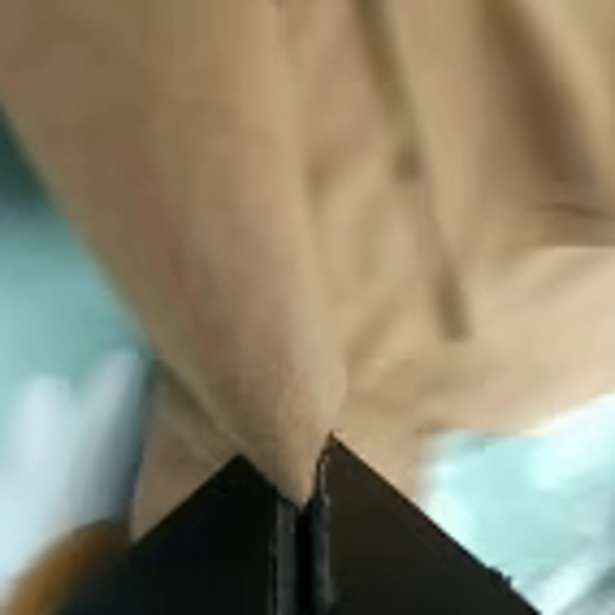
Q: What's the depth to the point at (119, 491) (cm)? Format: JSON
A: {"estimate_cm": 23.3}
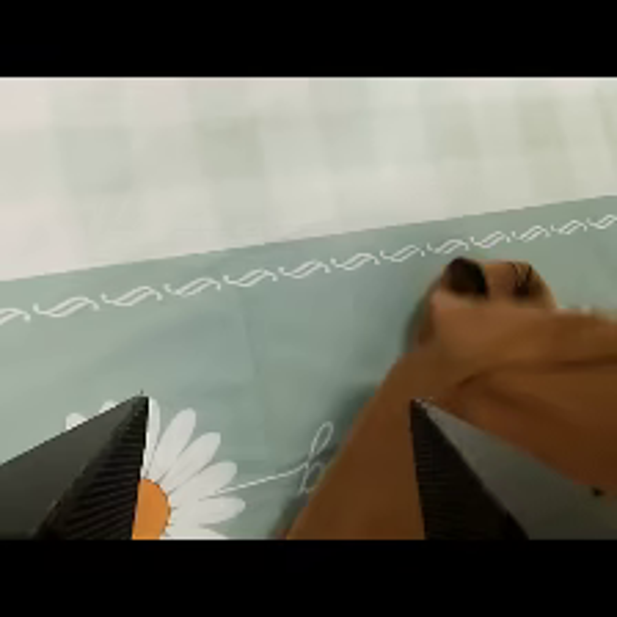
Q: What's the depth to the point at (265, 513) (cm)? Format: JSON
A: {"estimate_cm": 36.7}
